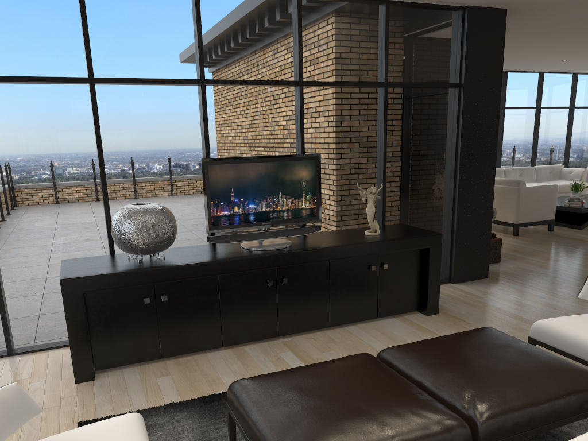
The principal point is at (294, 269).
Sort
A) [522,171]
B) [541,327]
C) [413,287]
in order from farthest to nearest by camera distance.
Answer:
1. [522,171]
2. [413,287]
3. [541,327]

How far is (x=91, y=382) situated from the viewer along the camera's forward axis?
3.46 m

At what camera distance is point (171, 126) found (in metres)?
4.07

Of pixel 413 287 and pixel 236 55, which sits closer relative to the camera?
pixel 236 55

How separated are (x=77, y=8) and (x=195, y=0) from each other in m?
0.86

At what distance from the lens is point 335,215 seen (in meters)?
4.83

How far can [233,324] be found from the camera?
390cm

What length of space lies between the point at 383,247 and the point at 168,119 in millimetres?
2015

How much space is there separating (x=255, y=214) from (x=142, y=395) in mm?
1598

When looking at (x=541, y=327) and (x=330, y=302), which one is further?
(x=330, y=302)

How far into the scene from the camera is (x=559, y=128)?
1102 centimetres

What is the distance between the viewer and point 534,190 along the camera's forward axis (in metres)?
7.78

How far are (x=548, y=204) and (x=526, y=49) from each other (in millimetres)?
2350

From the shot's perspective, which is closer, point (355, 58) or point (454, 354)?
point (454, 354)

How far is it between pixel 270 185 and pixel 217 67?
1.07 metres

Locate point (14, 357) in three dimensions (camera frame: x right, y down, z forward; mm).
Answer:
(-2153, 681, 3906)

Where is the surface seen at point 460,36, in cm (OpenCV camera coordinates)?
(161, -224, 488)

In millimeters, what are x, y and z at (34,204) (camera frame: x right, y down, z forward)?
(-1948, -488, 3808)

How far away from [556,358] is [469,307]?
2.20 m

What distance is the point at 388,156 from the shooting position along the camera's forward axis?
4915mm

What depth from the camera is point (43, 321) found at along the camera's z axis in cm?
402

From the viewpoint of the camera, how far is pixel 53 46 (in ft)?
11.9

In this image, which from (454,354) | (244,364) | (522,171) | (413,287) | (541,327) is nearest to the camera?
(454,354)
